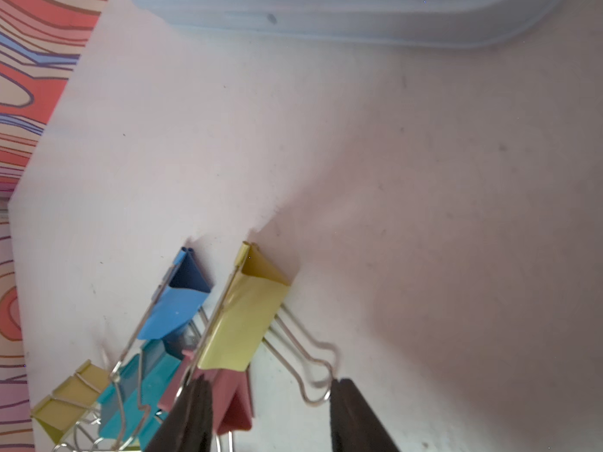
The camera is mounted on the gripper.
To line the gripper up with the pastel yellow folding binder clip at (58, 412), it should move 6.6 inches left and 4.9 inches down.
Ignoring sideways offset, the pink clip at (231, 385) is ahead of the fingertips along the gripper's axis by 1.4 inches.
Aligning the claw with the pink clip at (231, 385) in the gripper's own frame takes 1.0 inches left and 1.7 inches down.
